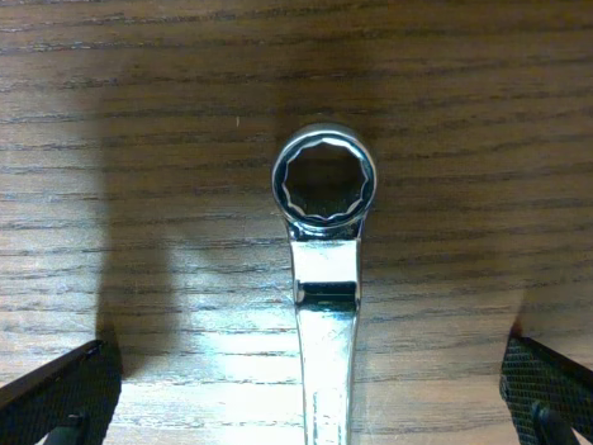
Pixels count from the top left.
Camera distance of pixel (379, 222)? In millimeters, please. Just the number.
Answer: 83
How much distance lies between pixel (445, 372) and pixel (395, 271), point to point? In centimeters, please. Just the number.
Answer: 3.1
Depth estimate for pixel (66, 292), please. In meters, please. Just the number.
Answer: 0.090
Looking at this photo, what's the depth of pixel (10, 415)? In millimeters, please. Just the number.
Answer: 64
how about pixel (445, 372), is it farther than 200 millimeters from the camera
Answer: No.
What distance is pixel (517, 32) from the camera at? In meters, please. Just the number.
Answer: 0.069
